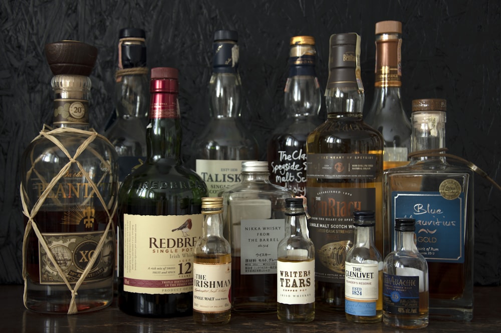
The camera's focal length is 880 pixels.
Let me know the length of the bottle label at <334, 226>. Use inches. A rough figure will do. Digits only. 4
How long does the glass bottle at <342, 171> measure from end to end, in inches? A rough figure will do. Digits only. 11
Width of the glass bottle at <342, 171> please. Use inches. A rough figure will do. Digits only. 3
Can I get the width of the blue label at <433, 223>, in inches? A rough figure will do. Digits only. 3
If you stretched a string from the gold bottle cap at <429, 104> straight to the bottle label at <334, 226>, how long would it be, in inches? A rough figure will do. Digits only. 6
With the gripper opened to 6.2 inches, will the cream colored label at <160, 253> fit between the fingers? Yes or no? yes
